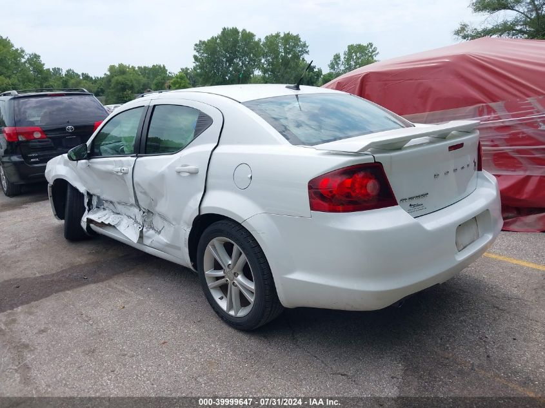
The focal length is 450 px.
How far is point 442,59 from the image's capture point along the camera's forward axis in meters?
5.30

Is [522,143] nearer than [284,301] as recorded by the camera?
No

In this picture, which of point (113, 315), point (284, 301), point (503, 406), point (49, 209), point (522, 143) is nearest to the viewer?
point (503, 406)

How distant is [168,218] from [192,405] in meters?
1.45

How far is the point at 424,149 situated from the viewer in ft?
8.11

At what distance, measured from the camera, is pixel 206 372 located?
2500 millimetres

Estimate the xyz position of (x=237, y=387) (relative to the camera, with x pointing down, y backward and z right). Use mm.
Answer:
(967, -2352, -187)

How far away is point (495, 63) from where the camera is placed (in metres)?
4.97

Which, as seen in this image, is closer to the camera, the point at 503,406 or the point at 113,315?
the point at 503,406

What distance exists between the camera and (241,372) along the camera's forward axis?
2482 mm

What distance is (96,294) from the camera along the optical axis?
3605mm

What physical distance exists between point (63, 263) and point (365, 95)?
4232mm

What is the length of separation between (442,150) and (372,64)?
14.5 ft

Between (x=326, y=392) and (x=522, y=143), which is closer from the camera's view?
(x=326, y=392)

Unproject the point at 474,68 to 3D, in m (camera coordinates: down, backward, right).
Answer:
(-1.54, -5.07, 2.29)

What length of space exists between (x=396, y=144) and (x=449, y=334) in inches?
49.3

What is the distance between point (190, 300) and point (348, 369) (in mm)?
1433

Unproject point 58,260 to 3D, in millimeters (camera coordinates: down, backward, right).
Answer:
(565, -4449, -2131)

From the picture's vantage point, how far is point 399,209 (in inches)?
91.7

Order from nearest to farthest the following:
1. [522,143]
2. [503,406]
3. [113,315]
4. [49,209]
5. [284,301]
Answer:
1. [503,406]
2. [284,301]
3. [113,315]
4. [522,143]
5. [49,209]

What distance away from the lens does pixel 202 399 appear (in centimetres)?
228

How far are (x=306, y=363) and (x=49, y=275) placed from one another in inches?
107

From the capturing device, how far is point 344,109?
3215 millimetres
